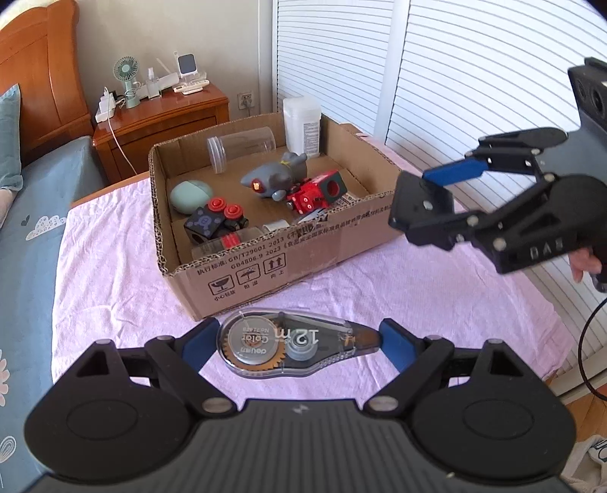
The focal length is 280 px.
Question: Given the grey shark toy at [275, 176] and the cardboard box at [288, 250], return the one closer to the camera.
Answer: the cardboard box

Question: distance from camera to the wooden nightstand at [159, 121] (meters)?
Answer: 0.750 m

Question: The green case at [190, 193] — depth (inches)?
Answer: 12.2 in

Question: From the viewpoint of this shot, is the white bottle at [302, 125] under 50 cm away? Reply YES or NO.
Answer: YES

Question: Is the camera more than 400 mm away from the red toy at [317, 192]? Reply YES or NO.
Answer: NO

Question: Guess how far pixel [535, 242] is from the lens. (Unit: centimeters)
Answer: 10.0 cm

